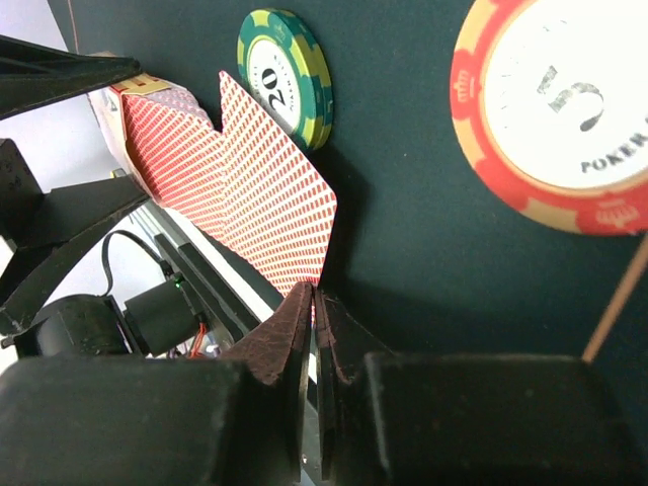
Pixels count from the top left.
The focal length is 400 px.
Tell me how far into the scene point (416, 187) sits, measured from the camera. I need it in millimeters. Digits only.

92

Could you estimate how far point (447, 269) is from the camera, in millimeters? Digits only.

95

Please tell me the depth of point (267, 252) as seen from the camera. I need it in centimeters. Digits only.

16.7

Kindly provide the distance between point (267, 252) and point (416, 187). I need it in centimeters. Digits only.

8.9

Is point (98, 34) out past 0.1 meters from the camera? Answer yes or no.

yes

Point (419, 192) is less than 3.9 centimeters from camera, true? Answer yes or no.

no

